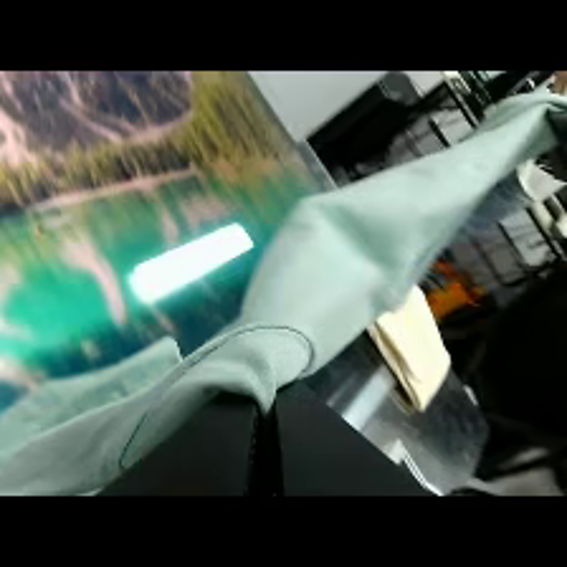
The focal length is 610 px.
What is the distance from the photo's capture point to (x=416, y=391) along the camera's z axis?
1058 millimetres

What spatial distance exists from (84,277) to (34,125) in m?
0.214

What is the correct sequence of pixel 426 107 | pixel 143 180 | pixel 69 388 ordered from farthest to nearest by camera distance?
pixel 426 107
pixel 143 180
pixel 69 388

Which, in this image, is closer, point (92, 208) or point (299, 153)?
point (92, 208)

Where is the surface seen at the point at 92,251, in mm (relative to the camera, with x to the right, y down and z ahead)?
(-202, -49, 714)

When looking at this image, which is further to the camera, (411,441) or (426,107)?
(426,107)

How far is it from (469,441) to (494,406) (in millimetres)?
637

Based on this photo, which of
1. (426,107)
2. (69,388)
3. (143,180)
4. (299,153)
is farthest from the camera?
(426,107)

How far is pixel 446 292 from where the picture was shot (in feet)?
9.108

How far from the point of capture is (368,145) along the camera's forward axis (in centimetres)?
273.6

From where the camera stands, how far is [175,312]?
0.760m

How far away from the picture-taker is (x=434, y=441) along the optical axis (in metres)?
1.067

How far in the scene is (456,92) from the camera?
2.398m

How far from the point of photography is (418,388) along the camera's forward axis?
1.064 metres

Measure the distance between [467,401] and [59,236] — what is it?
897mm

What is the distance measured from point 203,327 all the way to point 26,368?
0.249 metres

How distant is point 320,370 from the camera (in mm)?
915

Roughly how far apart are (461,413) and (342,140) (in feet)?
5.797

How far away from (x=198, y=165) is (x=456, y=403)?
0.687 meters

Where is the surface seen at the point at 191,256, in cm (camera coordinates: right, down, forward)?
(-10.0, -5.0, 83.0)

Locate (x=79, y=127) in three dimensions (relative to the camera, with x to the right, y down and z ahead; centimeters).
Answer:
(-24.5, -22.0, 80.6)

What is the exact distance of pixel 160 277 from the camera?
2.530 ft

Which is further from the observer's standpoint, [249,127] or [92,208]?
[249,127]
